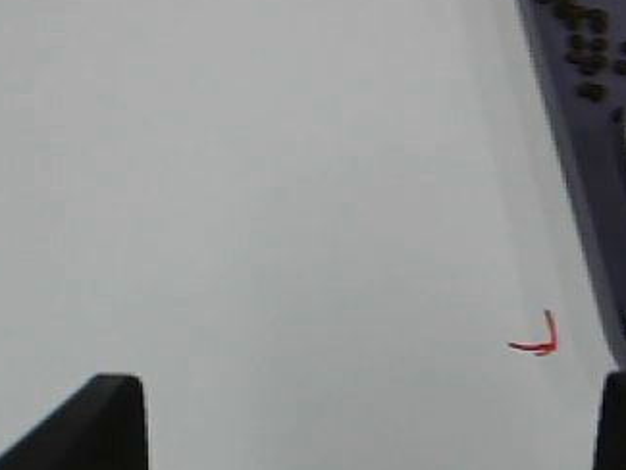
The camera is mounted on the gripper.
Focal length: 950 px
How far is the point at (91, 234) from where the picture was taken?
Answer:
43 cm
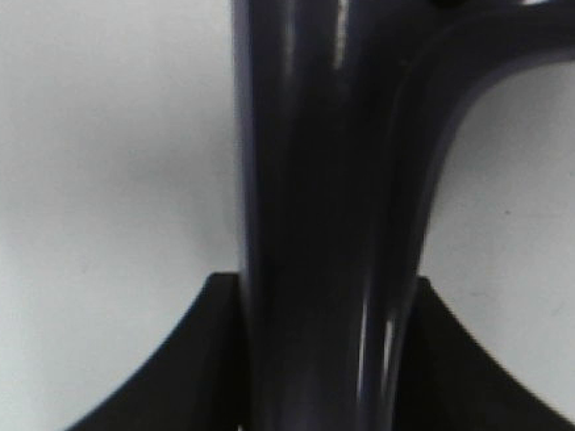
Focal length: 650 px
How far is the point at (75, 95) from where the picture was taken?
Answer:
13 cm
